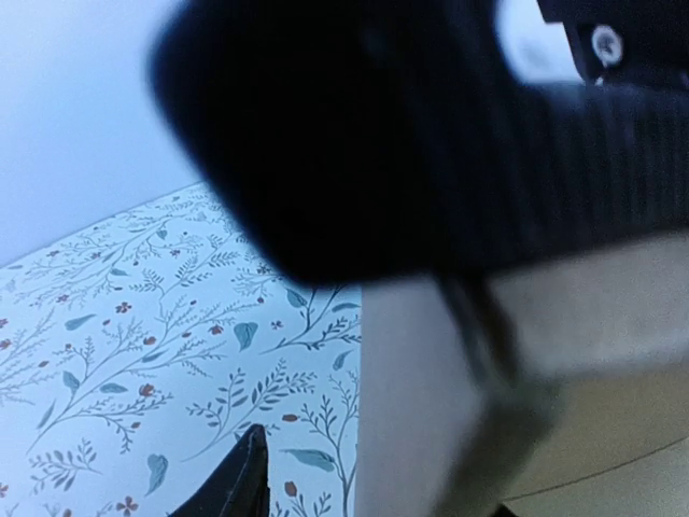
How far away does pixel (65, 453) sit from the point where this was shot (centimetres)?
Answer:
15.8
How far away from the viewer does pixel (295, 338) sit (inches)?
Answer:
10.9
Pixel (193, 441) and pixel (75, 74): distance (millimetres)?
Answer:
474
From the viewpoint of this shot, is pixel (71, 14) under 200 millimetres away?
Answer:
Nope.
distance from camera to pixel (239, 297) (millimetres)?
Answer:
319
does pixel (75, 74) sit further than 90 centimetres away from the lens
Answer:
Nope.
